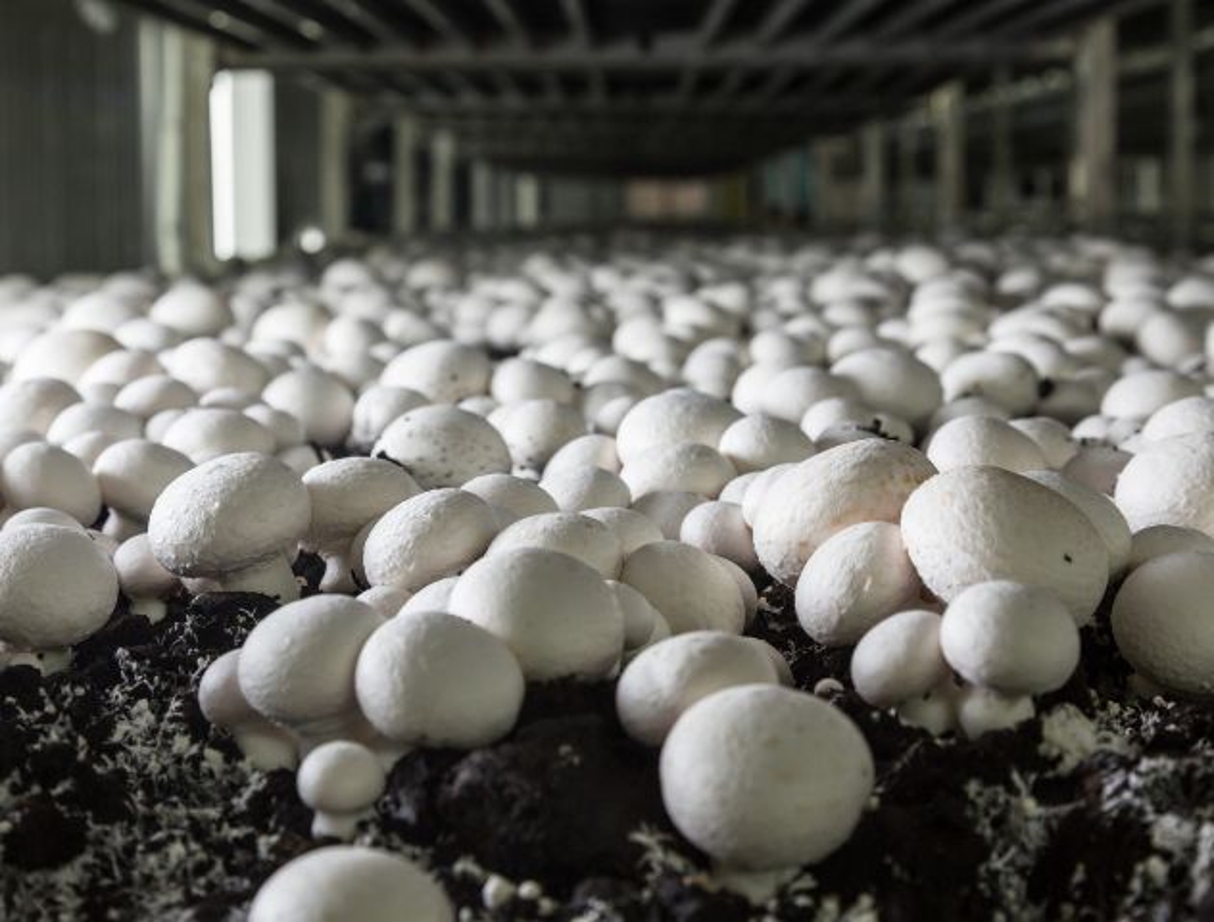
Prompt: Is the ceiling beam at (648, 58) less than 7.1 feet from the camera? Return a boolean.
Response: False

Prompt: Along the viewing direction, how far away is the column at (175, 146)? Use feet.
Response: Around 10.1 feet.

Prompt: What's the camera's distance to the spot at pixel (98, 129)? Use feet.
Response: Around 10.9 feet.

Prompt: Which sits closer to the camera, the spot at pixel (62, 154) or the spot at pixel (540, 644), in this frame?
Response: The spot at pixel (540, 644).

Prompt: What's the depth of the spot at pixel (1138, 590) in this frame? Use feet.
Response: Around 4.9 feet.

